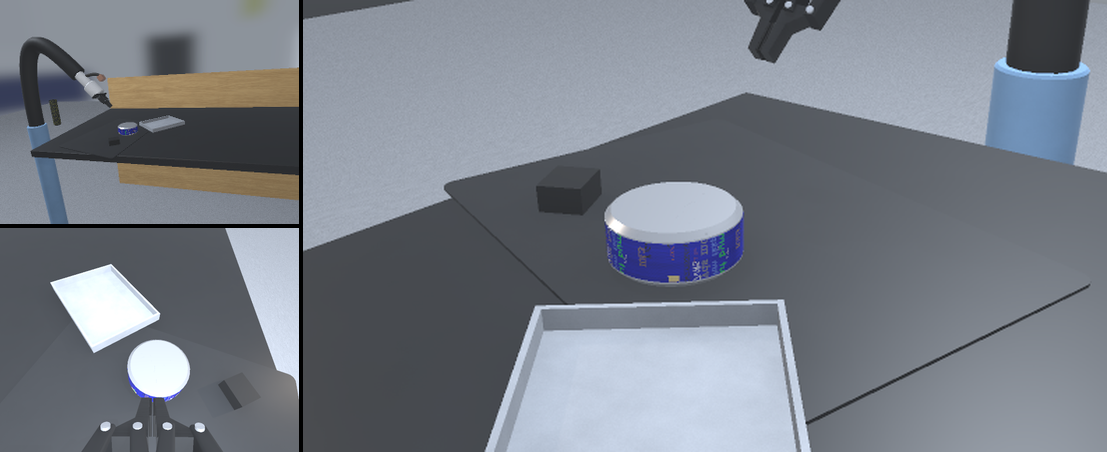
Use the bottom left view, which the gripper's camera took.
In the real scene, the block at pixel <238, 391> and the tray at pixel <104, 305> are separated by 10.4 inches, point to point.
The spot at pixel <161, 359> sits 8.6 inches from the camera.
The camera's distance to the block at pixel <238, 391> comes out to 8.6 inches.
The segment joining the spot at pixel <136, 271> and the can at pixel <158, 370> has a length of 10.9 inches.
From the viewpoint of this photo, the spot at pixel <4, 398> is 8.2 inches away.
The depth of the tray at pixel <104, 305> is 12.3 inches.
The can at pixel <158, 370> appears at a camera distance of 8.2 inches.
The distance between the lens and the spot at pixel <92, 360> is 9.7 inches.
